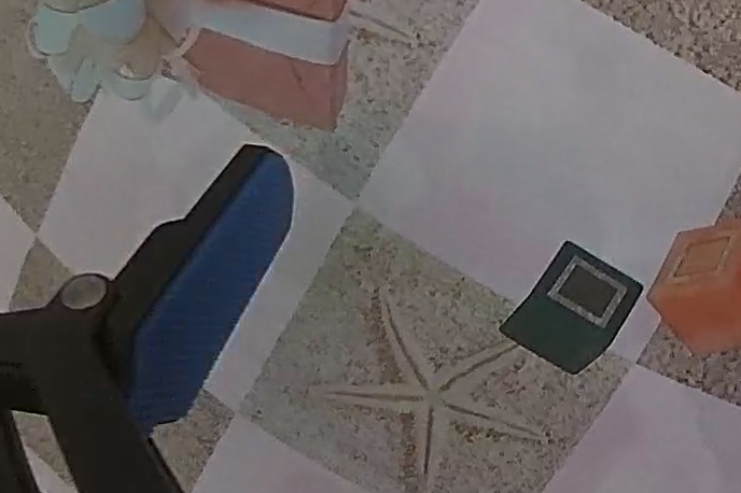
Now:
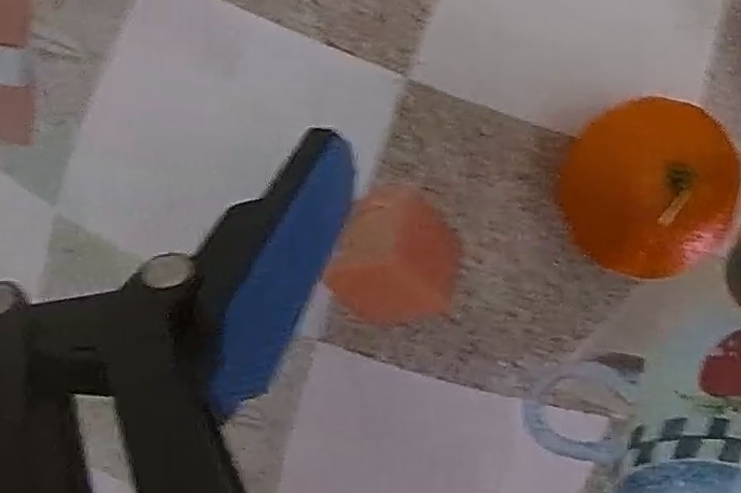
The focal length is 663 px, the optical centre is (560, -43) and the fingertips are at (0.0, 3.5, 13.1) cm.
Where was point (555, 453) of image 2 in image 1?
out of view
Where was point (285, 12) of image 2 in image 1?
[661, 29]
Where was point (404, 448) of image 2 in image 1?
[681, 469]
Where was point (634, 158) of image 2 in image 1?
out of view
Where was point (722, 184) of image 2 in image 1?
out of view
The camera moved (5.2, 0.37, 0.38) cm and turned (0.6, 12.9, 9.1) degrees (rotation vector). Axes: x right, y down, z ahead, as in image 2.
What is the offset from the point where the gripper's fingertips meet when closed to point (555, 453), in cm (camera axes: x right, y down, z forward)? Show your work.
Match in image 1: out of view, so can't triangulate
Depth ≈ 11.8 cm
Right of the camera ≈ -0.1 cm
Down from the camera ≈ 11.1 cm
From the fingertips = (right, down, depth) - fingertips = (-0.1, 11.1, 11.8) - (0.0, 3.5, 13.1) = (-0.1, 7.6, -1.3) cm
Would closing now pinch that exact spot? no
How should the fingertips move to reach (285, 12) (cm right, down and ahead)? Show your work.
Match in image 1: (661, 29)
Lens distortion: too large to triangulate
Depth ≈ 13.6 cm
Right of the camera ≈ -6.0 cm
Down from the camera ≈ 1.2 cm
From the fingertips = (right, down, depth) - fingertips = (-6.0, 1.2, 13.6) - (0.0, 3.5, 13.1) = (-6.0, -2.3, 0.5) cm
Would closing now pinch that exact spot? no
